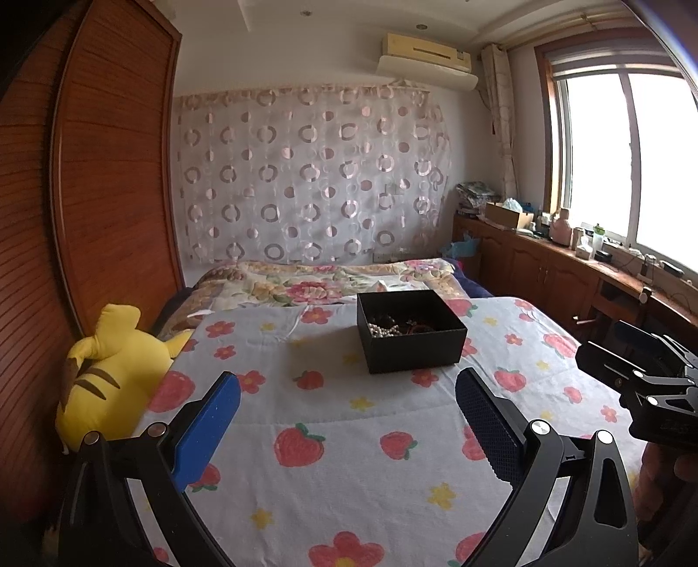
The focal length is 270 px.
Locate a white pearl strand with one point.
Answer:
(383,332)

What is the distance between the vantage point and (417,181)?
6.729 feet

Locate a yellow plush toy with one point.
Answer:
(109,371)

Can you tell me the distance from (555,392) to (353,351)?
0.977ft

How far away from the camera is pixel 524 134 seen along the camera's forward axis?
1.56m

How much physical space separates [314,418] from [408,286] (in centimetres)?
108.8

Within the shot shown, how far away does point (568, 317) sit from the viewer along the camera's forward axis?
1.11 m

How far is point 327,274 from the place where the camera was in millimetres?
1426

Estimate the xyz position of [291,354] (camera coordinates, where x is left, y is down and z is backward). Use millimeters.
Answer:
(80, 81, -363)

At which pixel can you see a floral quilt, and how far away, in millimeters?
[314, 284], 1307 millimeters

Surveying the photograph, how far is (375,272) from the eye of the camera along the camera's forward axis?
4.735 ft

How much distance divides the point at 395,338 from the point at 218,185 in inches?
82.08

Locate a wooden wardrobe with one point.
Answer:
(109, 175)

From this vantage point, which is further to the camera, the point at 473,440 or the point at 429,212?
the point at 429,212

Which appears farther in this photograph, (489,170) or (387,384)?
(489,170)

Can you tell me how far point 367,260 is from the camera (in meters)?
2.30

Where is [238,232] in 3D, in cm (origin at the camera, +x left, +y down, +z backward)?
(89.3, -52.2, -201.1)

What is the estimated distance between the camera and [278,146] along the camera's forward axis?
178.8 centimetres

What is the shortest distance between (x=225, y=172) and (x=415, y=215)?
1.61 meters

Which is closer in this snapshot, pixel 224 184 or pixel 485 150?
pixel 224 184

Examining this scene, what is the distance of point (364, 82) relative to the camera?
5.443 feet

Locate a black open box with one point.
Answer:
(410, 334)
